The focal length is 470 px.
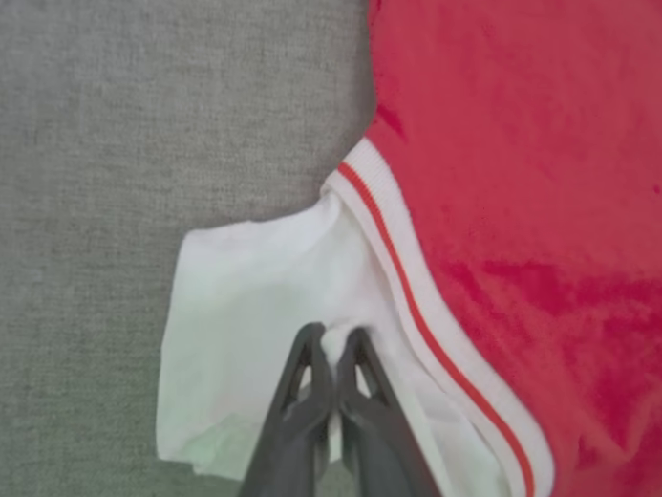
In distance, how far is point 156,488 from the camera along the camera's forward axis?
0.420ft

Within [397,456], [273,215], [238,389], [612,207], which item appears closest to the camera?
[397,456]

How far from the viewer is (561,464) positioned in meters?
0.142

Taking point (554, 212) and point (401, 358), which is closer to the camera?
point (401, 358)

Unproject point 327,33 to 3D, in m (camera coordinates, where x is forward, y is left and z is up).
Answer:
(0.158, 0.001, 0.071)

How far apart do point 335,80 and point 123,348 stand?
105 millimetres

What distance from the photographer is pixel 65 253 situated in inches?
5.06

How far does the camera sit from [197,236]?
134mm

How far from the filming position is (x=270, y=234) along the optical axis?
5.18 inches

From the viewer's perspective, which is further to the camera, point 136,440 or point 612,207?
point 612,207

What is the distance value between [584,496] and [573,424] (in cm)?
2.4

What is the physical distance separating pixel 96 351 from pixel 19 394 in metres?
0.022

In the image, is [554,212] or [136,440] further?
[554,212]

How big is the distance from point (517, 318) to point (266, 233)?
85 millimetres

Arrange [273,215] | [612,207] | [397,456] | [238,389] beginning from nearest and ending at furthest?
[397,456] < [238,389] < [273,215] < [612,207]

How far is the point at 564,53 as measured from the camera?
174 mm

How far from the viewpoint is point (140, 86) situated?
0.141m

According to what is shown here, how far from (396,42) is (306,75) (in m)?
0.033

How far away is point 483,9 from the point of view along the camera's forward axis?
169 mm

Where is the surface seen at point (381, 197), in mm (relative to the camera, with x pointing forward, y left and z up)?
(139, -15, 15)

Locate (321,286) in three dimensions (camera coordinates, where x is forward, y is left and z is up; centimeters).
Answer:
(12.8, 0.3, -1.0)

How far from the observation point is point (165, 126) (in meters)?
0.140

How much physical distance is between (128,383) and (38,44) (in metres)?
0.102
